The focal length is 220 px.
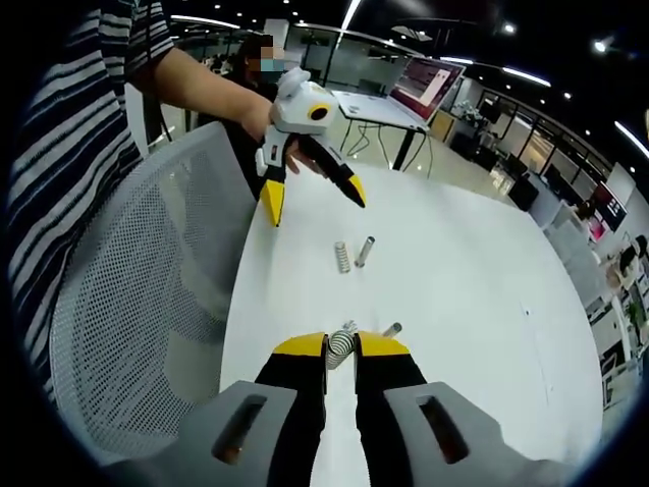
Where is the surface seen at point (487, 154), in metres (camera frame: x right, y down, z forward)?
(3.837, -2.111, 3.698)

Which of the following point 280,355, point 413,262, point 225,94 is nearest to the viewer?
point 280,355

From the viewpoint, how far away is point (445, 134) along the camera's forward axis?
3.901 m

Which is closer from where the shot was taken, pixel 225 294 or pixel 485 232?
pixel 225 294

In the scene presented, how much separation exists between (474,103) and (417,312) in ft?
20.647

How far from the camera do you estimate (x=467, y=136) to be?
3648 millimetres

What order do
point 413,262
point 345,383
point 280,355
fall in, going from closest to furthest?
1. point 280,355
2. point 345,383
3. point 413,262

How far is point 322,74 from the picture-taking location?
4.345 meters

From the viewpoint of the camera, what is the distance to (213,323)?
0.251 metres

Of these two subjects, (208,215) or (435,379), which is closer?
(435,379)

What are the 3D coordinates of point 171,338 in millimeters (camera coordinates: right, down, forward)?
(-178, 110, 185)

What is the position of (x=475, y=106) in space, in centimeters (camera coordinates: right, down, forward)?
(384.0, -353.6, 367.3)

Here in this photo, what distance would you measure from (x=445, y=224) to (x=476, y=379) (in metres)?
0.359

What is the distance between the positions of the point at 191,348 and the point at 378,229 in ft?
1.198

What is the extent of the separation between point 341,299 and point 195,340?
205mm

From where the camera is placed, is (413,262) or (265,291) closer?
(265,291)

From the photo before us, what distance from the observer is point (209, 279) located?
0.261 meters

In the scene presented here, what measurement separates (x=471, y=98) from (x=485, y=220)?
19.103ft

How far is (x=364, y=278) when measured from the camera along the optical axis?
0.316 m

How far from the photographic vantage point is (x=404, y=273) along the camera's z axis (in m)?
0.335

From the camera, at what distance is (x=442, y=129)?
3.872 meters

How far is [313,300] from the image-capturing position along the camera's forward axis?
277 mm

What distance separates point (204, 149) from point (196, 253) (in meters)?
0.144
